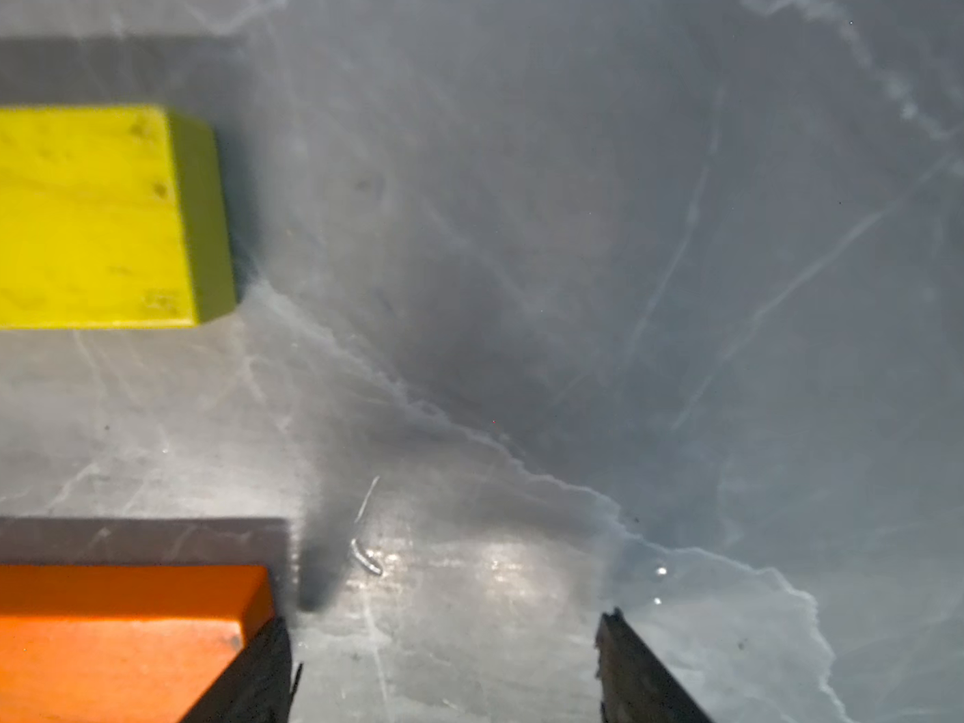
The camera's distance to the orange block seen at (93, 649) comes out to 0.09 m.
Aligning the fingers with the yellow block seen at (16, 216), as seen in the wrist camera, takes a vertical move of 0.08 m up.
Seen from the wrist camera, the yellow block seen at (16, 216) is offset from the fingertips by 0.06 m left.
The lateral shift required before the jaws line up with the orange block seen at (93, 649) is 0.07 m left.
